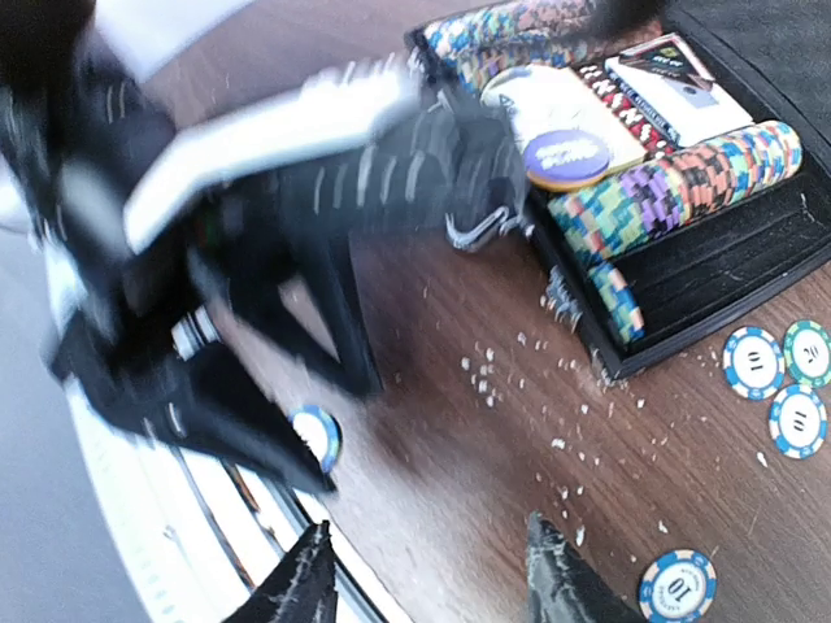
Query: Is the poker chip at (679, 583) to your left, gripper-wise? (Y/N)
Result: N
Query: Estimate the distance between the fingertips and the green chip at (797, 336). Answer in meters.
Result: ~0.231 meters
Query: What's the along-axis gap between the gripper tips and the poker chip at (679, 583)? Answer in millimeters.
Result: ~28 millimeters
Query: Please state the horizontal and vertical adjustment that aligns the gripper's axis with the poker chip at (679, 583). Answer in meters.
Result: right 0.119 meters / down 0.093 meters
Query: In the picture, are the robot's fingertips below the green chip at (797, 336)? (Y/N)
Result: Y
